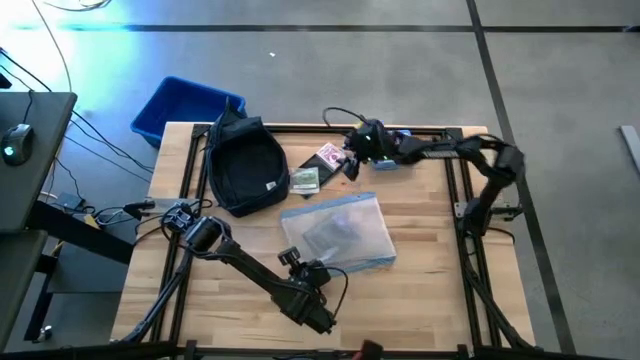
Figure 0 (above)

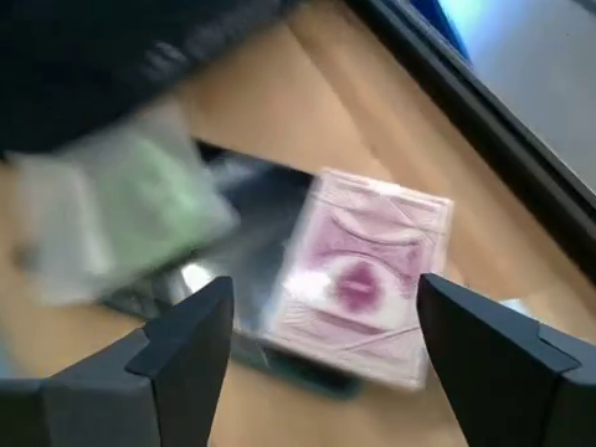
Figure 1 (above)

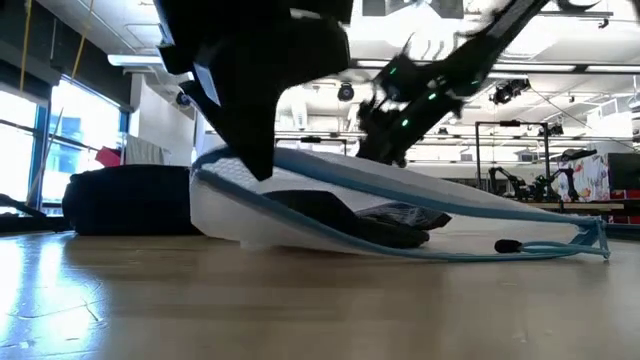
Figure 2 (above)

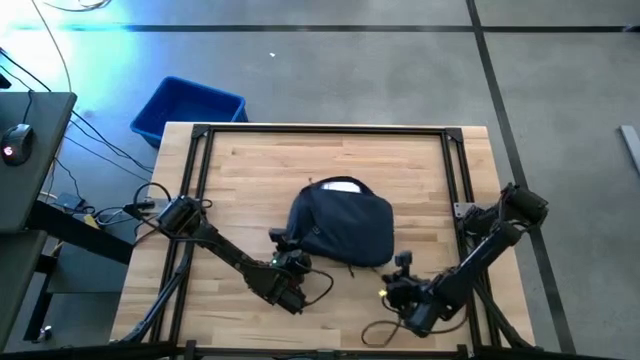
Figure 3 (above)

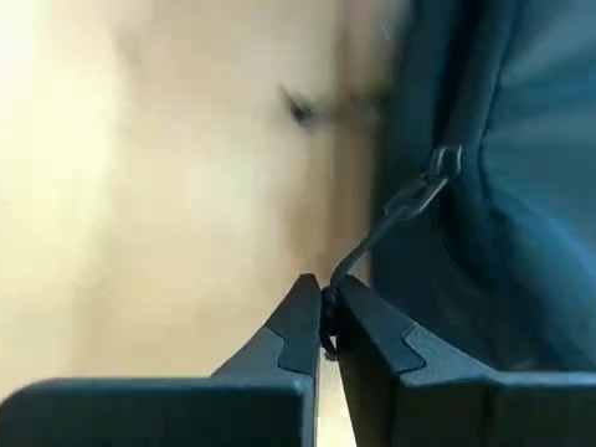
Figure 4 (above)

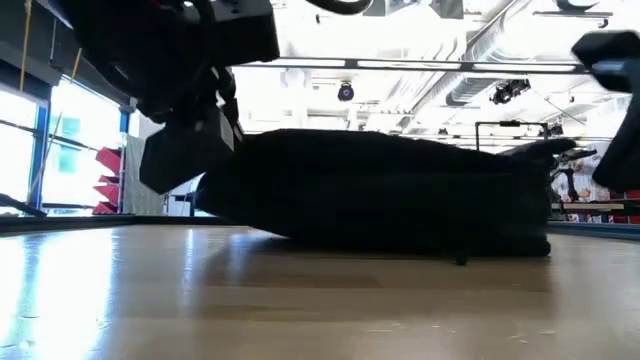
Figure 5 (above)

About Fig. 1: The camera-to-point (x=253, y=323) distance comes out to 0.183 m.
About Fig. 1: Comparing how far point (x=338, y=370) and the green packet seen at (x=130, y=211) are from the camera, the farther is the green packet seen at (x=130, y=211).
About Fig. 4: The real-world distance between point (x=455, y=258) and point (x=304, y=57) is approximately 0.116 m.
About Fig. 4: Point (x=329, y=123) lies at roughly 0.189 m from the camera.
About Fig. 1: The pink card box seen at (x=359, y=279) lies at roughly 0.167 m from the camera.
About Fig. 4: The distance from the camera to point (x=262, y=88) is 0.175 m.
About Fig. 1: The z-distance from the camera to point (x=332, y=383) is 0.173 m.
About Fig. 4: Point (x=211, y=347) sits 0.141 m from the camera.
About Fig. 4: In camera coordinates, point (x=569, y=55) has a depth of 0.169 m.
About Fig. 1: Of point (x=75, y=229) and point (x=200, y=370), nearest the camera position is point (x=200, y=370).
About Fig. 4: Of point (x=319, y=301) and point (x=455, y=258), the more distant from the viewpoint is point (x=455, y=258).
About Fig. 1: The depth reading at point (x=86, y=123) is 0.239 m.
